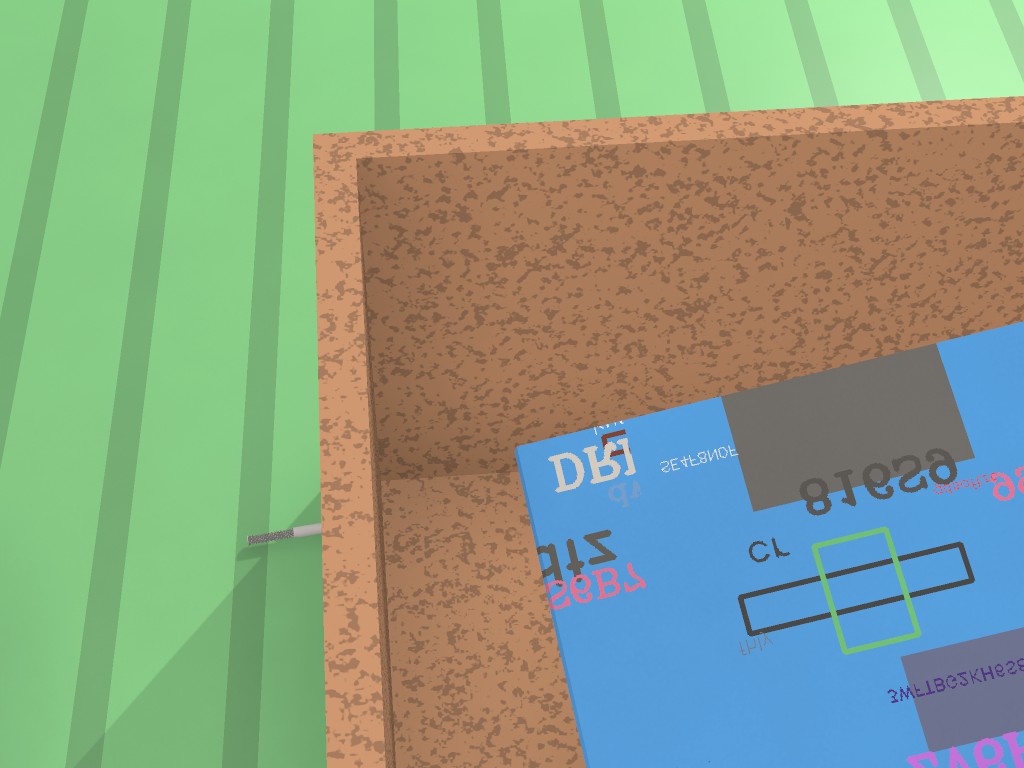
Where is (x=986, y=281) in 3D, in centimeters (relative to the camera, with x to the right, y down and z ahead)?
(12.5, -2.7, 46.2)

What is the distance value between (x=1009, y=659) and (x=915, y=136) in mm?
138

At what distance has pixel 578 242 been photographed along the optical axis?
1.439 feet

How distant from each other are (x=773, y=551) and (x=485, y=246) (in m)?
0.119

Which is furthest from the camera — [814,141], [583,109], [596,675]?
[583,109]

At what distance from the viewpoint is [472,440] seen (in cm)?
48.9

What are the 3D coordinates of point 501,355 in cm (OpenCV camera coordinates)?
(-0.3, -0.8, 46.5)

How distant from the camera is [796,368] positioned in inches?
18.88

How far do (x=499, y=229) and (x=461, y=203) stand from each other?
0.043ft

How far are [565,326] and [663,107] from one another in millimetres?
186

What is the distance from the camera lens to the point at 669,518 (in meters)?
0.366

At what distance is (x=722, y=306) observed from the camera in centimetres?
46.0

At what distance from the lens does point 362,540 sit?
0.334 m

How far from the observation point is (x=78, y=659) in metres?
0.459

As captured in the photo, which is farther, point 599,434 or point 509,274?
point 509,274

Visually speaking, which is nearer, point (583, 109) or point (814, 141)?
point (814, 141)

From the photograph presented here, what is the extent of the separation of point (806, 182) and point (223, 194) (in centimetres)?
23.1

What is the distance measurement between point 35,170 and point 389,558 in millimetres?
211

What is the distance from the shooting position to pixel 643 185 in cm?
42.7

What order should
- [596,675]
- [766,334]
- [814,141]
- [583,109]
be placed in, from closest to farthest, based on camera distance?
[596,675]
[814,141]
[766,334]
[583,109]

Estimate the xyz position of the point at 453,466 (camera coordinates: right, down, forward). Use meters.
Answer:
(-0.017, 0.023, 0.496)

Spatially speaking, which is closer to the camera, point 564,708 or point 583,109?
point 564,708

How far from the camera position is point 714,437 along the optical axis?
37.1cm
